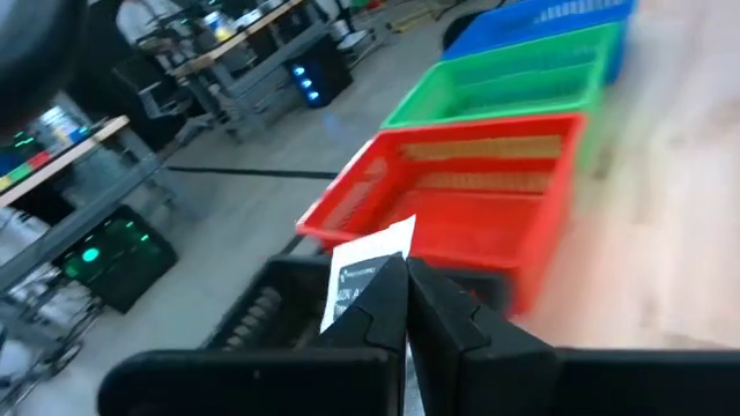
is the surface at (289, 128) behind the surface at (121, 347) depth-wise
Yes.
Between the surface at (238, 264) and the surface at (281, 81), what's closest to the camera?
The surface at (238, 264).
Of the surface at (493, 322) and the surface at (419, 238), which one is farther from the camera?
The surface at (419, 238).
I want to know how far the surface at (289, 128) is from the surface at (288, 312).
Roughly 3.5m.
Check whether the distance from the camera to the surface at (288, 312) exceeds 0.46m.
No.
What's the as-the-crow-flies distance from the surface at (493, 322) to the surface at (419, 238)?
Roughly 0.2m.
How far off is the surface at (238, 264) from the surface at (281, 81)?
Roughly 2.3m.
